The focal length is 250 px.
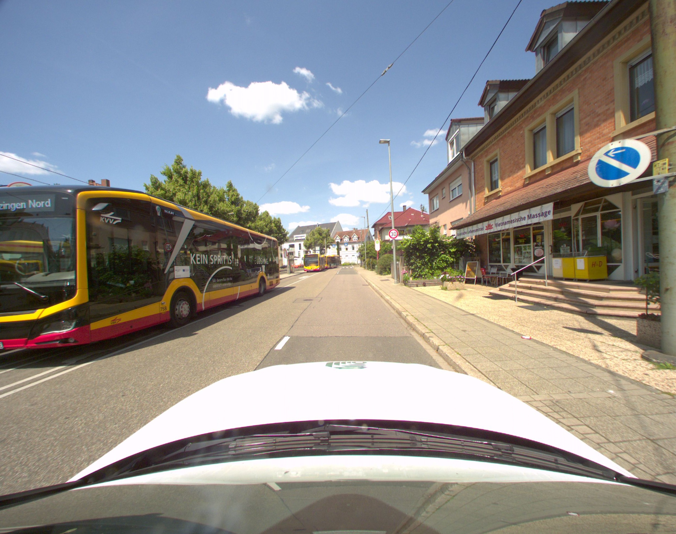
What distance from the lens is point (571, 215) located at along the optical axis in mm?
8220

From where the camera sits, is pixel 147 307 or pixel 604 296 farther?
pixel 604 296

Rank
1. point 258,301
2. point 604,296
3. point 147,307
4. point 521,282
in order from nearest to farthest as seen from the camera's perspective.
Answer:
point 147,307, point 604,296, point 521,282, point 258,301

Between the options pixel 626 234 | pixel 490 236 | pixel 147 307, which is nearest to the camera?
pixel 147 307

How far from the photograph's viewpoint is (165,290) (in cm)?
614

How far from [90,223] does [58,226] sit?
395 millimetres

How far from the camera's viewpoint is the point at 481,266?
14.0 m

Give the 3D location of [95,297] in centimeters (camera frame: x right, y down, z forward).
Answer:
(-435, 55, 444)

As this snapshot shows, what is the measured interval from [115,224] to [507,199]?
13.1m

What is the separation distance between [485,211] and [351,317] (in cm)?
893

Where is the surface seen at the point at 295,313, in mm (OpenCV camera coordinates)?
(-1496, 1510, 8088)

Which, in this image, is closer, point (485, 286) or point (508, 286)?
point (508, 286)

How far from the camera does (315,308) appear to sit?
8.92 meters

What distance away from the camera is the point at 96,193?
4553mm

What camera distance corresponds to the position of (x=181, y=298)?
6.76m

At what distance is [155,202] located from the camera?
5879mm

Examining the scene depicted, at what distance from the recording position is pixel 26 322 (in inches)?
157

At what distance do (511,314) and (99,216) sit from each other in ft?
29.3

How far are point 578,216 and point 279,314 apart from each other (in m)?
9.81

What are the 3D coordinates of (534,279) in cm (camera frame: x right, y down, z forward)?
(651, 46, 858)

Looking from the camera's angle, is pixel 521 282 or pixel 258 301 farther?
pixel 258 301

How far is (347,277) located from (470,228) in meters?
16.3

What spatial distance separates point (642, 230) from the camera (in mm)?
6837
